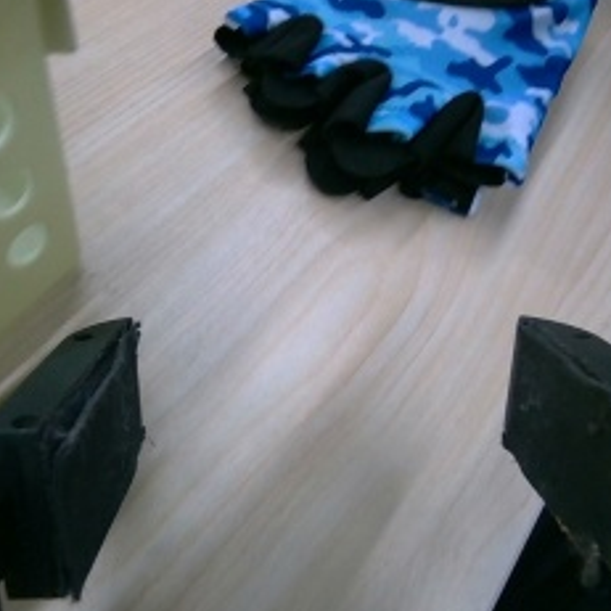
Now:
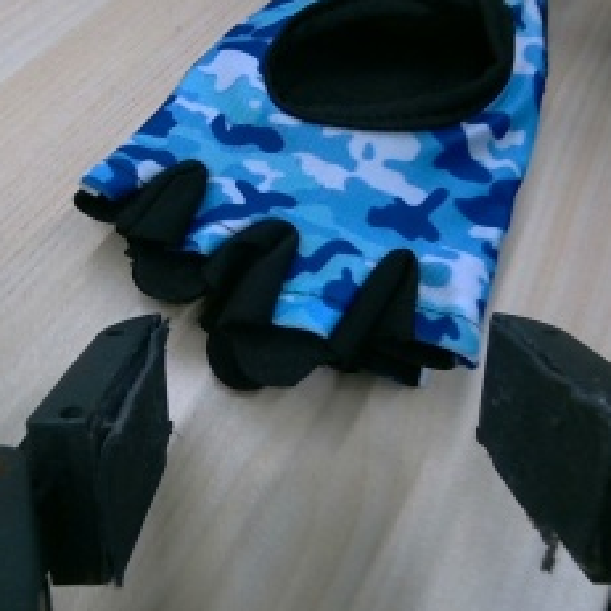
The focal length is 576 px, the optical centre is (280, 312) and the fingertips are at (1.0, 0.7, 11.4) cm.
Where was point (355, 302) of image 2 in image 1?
[434, 120]
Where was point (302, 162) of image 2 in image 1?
[399, 26]
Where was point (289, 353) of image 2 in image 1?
[377, 154]
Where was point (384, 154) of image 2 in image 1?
[465, 24]
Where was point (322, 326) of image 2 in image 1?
[408, 129]
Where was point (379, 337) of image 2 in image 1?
[447, 154]
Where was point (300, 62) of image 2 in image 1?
out of view
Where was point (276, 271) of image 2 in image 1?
[374, 93]
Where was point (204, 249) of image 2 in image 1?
[320, 73]
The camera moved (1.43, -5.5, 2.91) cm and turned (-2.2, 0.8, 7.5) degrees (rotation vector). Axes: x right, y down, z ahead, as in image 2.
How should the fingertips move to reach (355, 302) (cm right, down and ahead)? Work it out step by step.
In image 1: (434, 120)
Lens distortion: small
With the camera's turn undone = (434, 120) rotated by (2.2, -0.8, -7.5) degrees = (399, 78)
Disparity in y = 78 - 302 = -224 px
Pixels from centre = 78 - 312 = -234 px
Depth = (focal length · move down - pixels from centre · move ahead) / disparity = (576 · (-5.5) - (-234) · 2.91) / (-224) = (-3168 - (-680.94)) / (-224) = -2487.06 / (-224) = 11.1 cm
Right of the camera = (x - centre x) · depth / focal length = (355 - 280) · 11.1 / 576 = 1.4 cm
Down from the camera = (y - centre y) · depth / focal length = (302 - 312) · 11.1 / 576 = -0.2 cm
Offset = (right, down, depth) - fingertips = (1.4, -0.2, 11.1) - (1.0, 0.7, 11.4) = (0.4, -0.9, -0.3) cm
Between the fingers? yes
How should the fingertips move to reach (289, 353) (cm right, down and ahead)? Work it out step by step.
In image 1: (377, 154)
Lens distortion: small
With the camera's turn undone = (377, 154) rotated by (2.2, -0.8, -7.5) degrees = (347, 119)
Disparity in y = 119 - 353 = -234 px
Pixels from centre = 119 - 312 = -193 px
Depth = (focal length · move down - pixels from centre · move ahead) / disparity = (576 · (-5.5) - (-193) · 2.91) / (-234) = (-3168 - (-561.63)) / (-234) = -2606.37 / (-234) = 11.1 cm
Right of the camera = (x - centre x) · depth / focal length = (289 - 280) · 11.1 / 576 = 0.2 cm
Down from the camera = (y - centre y) · depth / focal length = (353 - 312) · 11.1 / 576 = 0.8 cm
Offset = (right, down, depth) - fingertips = (0.2, 0.8, 11.1) - (1.0, 0.7, 11.4) = (-0.8, 0.1, -0.3) cm
Between the fingers? yes
